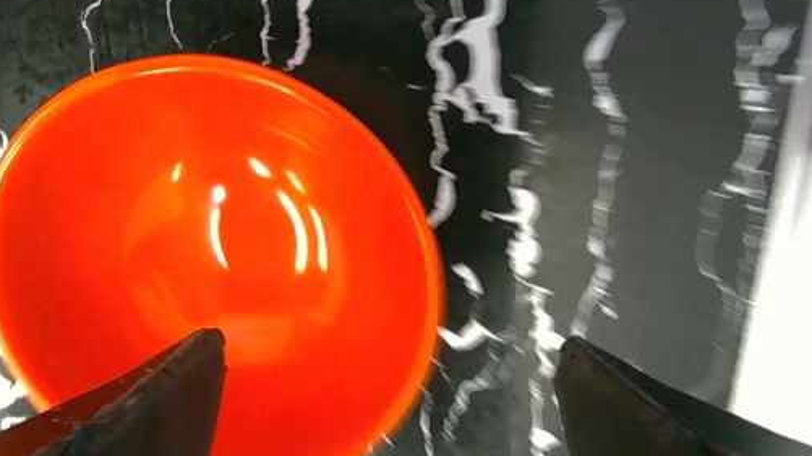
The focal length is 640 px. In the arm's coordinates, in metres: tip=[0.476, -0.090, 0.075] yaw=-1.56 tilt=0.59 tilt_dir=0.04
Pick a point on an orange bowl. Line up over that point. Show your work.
Orange bowl: at (182, 195)
Spot straight below the gripper: (386, 327)
Gap right in the image ~ -0.058 m
Gap up in the image ~ 0.031 m
Image right, in the arm's axes = (cos(yaw), sin(yaw)) = (cos(-1.56), sin(-1.56)) = (0.011, -1.000)
Image up, in the arm's axes = (-sin(yaw), cos(yaw)) = (1.000, 0.011)
Move = gap right * image right + gap up * image up = -0.058 * (0.011, -1.000) + 0.031 * (1.000, 0.011) = (0.030, 0.058) m
New position = tip + move = (0.476, -0.090) + (0.030, 0.058) = (0.506, -0.032) m
Length of the move = sqrt(0.030**2 + 0.058**2) = 0.065 m
Lined up before moving (within 0.02 m)? 0.065 >= 0.02, so no
